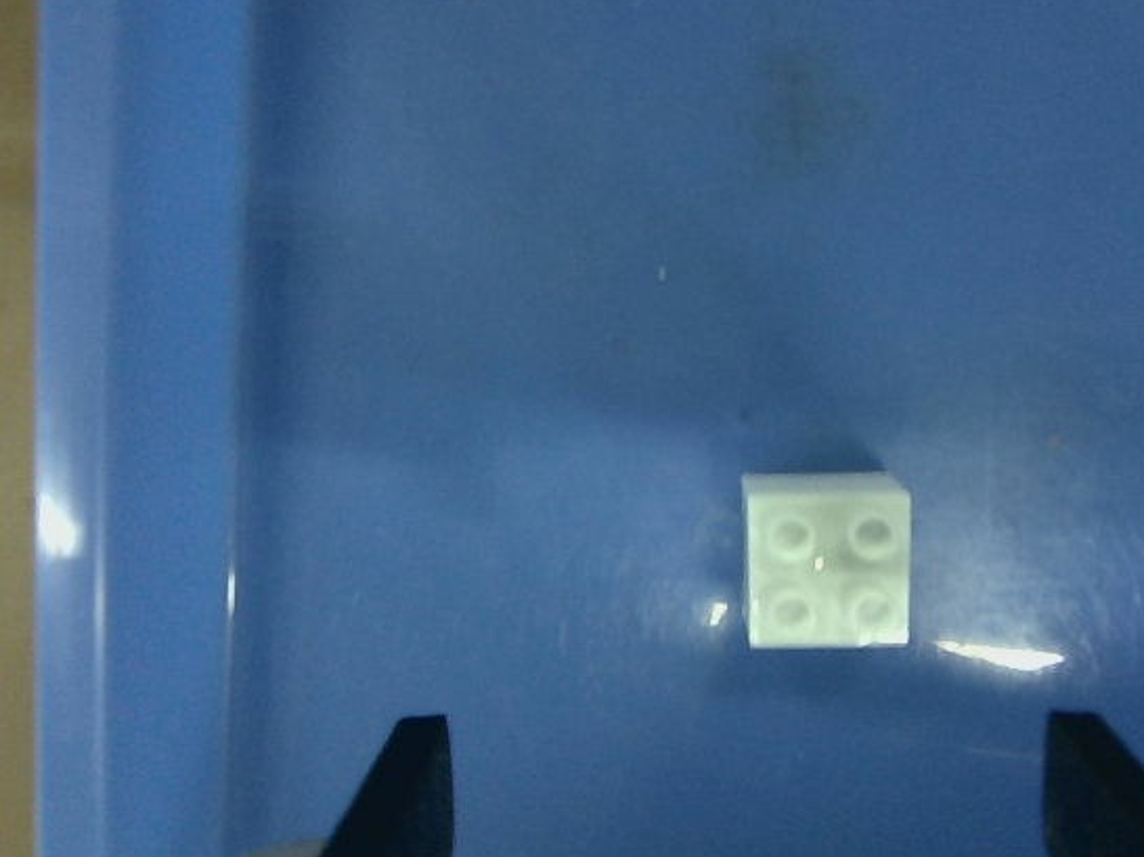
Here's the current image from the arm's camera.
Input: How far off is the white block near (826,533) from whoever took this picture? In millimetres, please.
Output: About 198 millimetres.
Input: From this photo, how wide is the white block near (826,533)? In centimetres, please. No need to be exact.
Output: 3 centimetres
